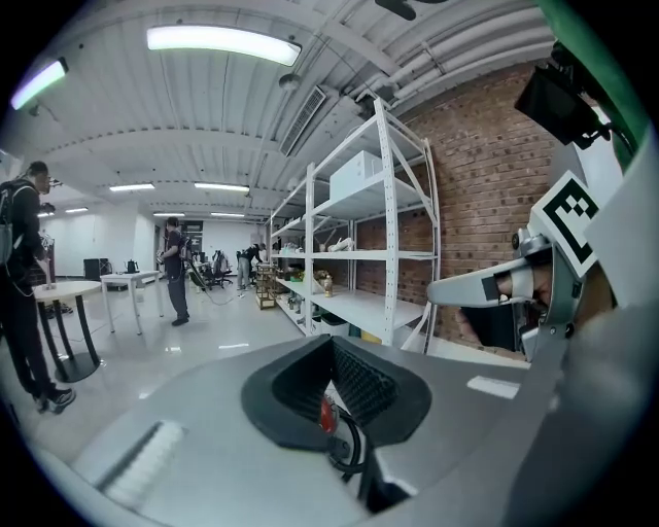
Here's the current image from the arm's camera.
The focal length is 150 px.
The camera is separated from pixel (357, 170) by 0.95 m.
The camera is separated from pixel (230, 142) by 1.78 m.
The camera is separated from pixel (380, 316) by 0.96 m.
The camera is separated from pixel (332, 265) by 2.30 m.
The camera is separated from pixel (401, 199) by 1.04 m.
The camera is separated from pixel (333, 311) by 1.15 m.
